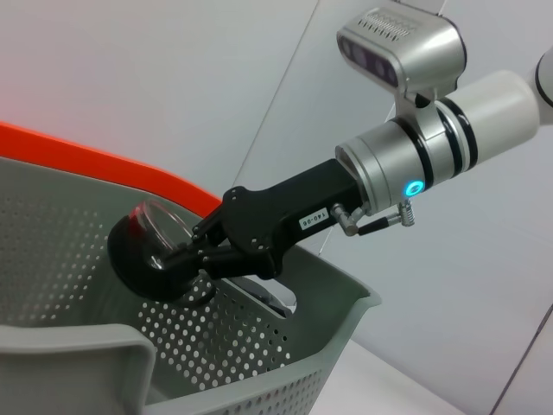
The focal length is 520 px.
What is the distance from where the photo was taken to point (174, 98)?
0.54 meters

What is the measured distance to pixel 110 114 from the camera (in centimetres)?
48.1

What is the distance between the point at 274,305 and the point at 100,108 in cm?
24.5

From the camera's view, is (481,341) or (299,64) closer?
(299,64)

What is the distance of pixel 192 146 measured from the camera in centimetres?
58.9

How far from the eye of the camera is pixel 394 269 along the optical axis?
0.95 m

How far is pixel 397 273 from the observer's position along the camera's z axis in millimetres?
949

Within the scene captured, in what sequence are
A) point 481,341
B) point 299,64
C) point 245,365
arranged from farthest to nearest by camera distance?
point 481,341 > point 299,64 > point 245,365

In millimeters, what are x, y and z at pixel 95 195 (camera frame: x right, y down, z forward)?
(-151, -13, 455)

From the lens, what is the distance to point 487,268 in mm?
873

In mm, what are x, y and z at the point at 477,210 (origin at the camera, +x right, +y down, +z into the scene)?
(345, -1, 888)

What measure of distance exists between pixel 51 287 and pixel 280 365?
0.21 meters

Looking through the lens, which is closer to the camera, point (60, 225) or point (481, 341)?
point (60, 225)

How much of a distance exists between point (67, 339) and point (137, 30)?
0.38m

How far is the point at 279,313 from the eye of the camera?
0.51m

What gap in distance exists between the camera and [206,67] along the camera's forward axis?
1.814 ft

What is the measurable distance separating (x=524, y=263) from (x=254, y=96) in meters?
0.52

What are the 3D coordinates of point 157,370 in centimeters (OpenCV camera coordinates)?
(-10.6, 15.0, 49.8)

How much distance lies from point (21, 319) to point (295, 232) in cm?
25.5

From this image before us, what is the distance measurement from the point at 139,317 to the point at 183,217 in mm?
106

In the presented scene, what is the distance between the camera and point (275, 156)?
2.428 feet

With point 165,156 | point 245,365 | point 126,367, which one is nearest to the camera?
point 126,367

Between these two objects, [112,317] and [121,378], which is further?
[112,317]
